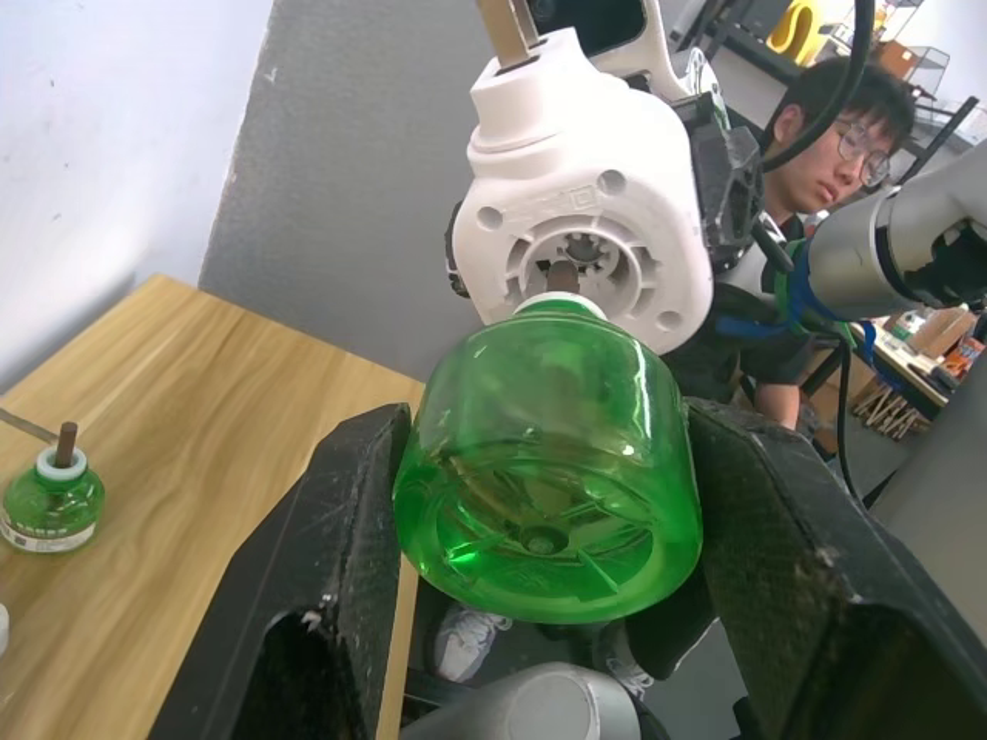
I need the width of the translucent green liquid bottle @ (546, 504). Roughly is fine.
4 cm

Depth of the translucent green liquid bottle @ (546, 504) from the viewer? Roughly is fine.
8 cm

